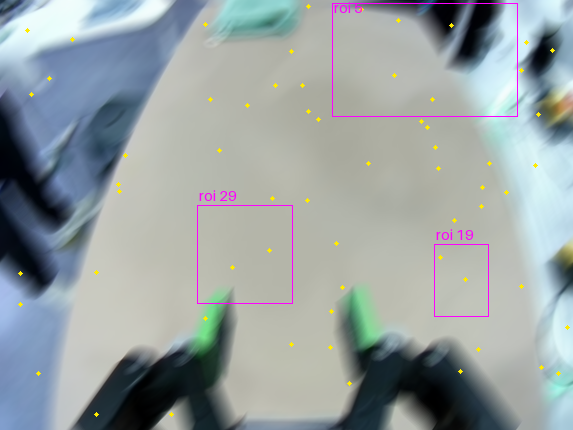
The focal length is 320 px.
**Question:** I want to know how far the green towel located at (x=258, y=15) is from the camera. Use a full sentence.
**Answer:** Looking through the camera, the green towel located at (x=258, y=15) is about 0.614 metres away.

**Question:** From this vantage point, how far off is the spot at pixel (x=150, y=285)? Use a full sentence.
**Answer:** From the viewpoint of this photo, the spot at pixel (x=150, y=285) is 0.349 metres away.

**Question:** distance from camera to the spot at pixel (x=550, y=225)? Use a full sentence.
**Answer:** The depth at the spot at pixel (x=550, y=225) is 0.541 metres.

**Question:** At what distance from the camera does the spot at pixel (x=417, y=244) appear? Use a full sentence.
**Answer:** The camera is separated from the spot at pixel (x=417, y=244) by 0.372 metres.

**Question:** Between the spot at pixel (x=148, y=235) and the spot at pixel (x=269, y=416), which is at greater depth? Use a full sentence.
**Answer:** Between the spot at pixel (x=269, y=416) and the spot at pixel (x=148, y=235), the one that lies farther from the camera is the spot at pixel (x=148, y=235).

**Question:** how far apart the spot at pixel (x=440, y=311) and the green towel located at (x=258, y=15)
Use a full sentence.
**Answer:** Between the spot at pixel (x=440, y=311) and the green towel located at (x=258, y=15), the distance is 0.664 metres.

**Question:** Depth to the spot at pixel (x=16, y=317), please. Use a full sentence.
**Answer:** In camera coordinates, the spot at pixel (x=16, y=317) has a depth of 1.151 metres.

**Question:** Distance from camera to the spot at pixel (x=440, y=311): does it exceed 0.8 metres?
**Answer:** no

